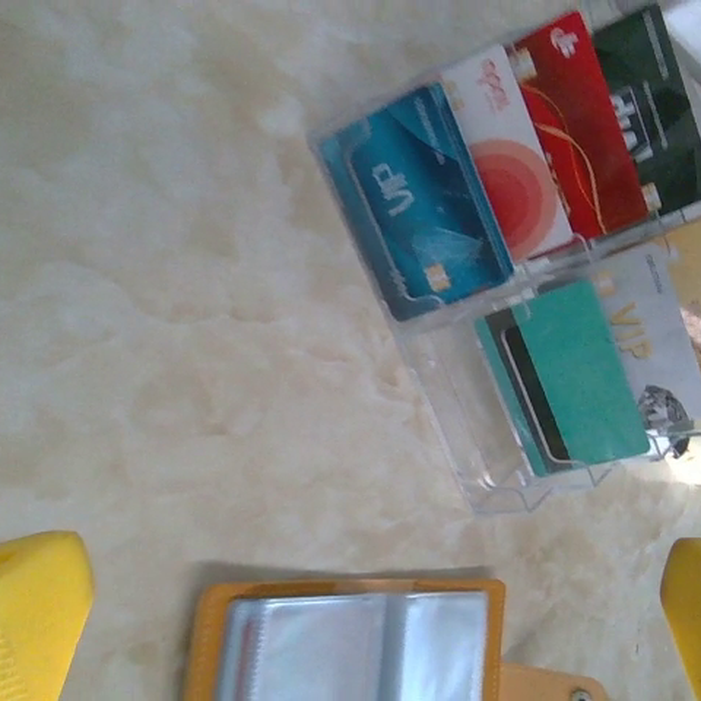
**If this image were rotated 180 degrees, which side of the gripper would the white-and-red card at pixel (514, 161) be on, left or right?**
left

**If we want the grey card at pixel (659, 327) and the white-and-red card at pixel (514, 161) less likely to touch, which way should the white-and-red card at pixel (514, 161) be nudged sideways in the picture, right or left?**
left

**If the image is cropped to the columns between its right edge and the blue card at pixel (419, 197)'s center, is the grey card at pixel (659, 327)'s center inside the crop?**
yes

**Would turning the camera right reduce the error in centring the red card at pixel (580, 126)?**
yes

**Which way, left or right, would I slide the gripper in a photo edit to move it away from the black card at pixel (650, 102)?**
left

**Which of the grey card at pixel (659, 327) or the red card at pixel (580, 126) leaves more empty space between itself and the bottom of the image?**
the red card

